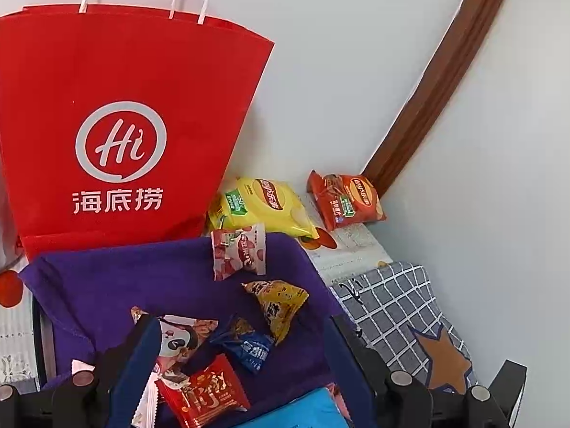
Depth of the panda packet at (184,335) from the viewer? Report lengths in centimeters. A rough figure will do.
23 cm
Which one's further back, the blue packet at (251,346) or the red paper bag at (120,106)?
the blue packet
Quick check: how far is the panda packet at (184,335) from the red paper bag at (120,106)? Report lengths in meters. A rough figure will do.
0.20 m
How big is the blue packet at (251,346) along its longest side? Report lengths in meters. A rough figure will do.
0.06 m
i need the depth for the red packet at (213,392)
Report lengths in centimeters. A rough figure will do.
21 cm
